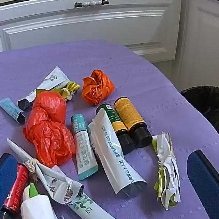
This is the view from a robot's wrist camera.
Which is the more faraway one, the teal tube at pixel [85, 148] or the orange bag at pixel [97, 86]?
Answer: The orange bag is deeper.
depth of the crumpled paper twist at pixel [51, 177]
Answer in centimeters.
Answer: Approximately 18.5 centimeters.
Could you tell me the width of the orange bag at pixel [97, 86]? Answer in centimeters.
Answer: About 4.9 centimeters across.
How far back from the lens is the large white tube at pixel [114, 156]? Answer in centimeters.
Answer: The depth is 18.4 centimeters.
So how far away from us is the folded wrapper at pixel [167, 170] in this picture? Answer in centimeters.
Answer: The folded wrapper at pixel [167, 170] sits about 18.1 centimeters away.
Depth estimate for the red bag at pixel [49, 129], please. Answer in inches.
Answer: Maybe 8.4 inches.
